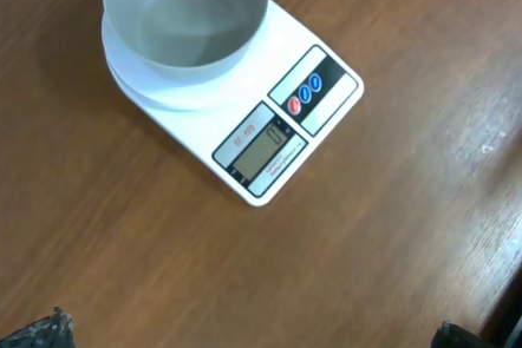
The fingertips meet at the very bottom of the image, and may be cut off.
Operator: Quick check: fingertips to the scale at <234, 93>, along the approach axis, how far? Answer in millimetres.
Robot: The scale at <234, 93> is 263 mm ahead.
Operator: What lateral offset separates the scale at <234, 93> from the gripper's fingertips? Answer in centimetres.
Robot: I'd say 2.0 cm left.
